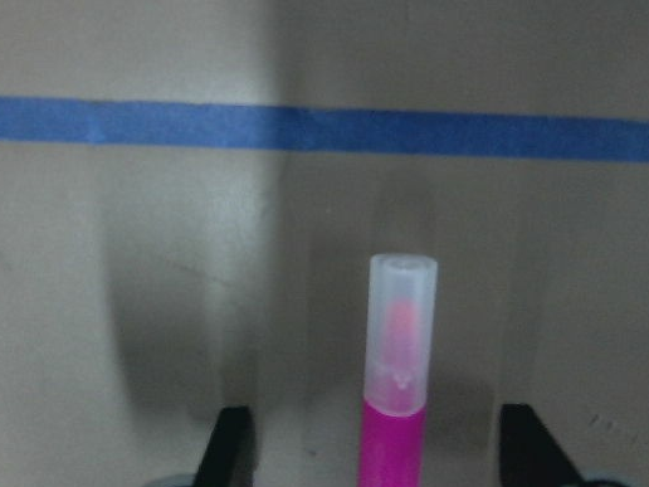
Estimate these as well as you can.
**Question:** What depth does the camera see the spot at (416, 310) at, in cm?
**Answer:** ~14 centimeters.

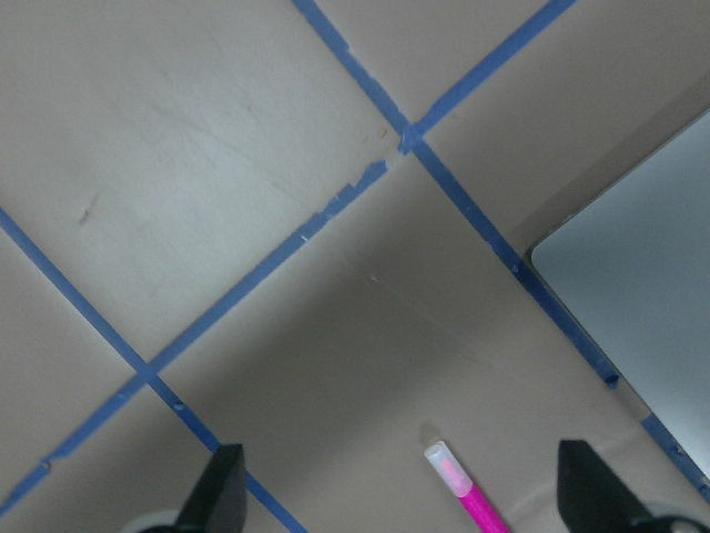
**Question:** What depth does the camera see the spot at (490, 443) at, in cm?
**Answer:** ~35 centimeters.

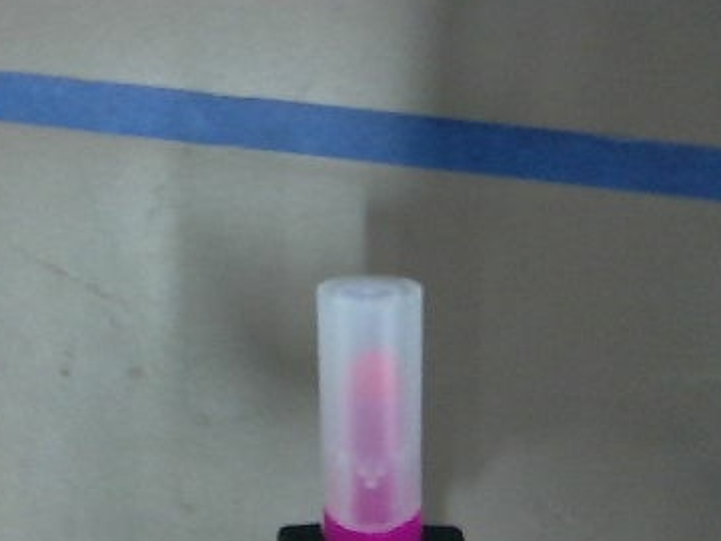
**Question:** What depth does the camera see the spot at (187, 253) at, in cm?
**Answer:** ~18 centimeters.

